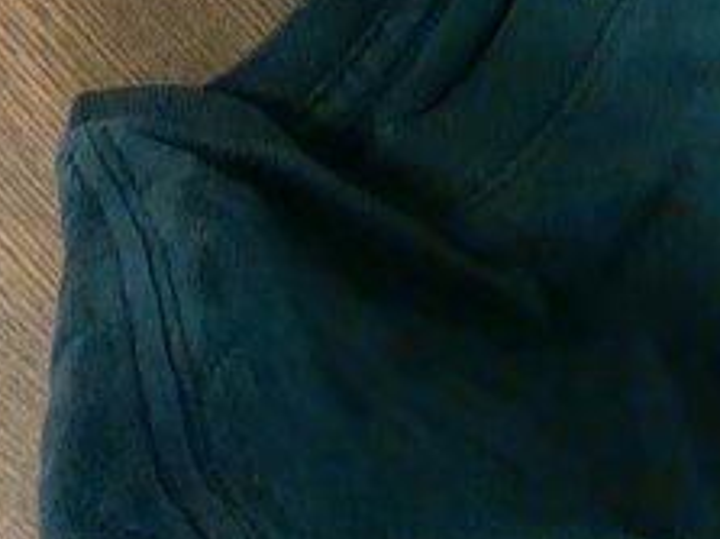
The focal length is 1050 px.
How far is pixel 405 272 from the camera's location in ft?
0.748

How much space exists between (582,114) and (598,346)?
0.159ft

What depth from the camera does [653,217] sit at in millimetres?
242

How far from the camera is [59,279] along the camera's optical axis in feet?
0.735

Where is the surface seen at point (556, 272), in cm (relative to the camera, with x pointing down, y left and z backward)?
(0.1, -4.0, -23.9)

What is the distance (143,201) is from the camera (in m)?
0.209

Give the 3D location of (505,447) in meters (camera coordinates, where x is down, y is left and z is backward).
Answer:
(0.036, -0.028, -0.221)

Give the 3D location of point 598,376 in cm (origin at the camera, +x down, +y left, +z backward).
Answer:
(2.3, -4.9, -23.8)

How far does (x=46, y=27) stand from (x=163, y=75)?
0.027 m

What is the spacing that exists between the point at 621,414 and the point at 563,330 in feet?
0.069

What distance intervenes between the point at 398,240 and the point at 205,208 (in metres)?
0.042

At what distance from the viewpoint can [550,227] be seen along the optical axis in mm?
237

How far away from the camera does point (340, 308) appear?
21.6 cm

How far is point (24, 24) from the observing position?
0.726ft

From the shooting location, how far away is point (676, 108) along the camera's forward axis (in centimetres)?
24.0

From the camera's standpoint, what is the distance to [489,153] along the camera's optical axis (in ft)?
0.768

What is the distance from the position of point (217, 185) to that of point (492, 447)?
76 mm

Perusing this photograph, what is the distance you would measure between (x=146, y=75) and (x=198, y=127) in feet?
0.063
